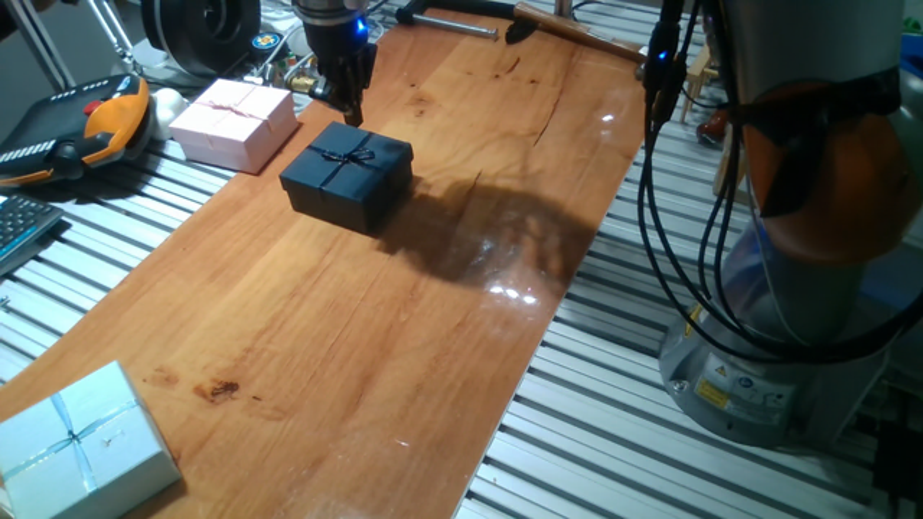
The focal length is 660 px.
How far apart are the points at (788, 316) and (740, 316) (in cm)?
4.4
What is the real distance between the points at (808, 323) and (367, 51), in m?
0.620
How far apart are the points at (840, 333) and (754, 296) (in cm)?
8.7
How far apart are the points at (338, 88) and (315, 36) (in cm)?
8.7
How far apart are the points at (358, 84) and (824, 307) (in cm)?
60.6
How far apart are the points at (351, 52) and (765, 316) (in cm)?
55.0
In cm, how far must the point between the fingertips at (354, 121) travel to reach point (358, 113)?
1.6
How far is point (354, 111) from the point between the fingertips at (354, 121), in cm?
3.3
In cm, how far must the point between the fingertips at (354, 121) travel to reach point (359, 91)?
5.2
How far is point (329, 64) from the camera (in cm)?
80.6
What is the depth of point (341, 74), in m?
0.831
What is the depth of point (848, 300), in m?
0.650
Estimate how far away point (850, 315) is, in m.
0.652
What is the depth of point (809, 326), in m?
0.651
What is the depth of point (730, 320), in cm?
68.9
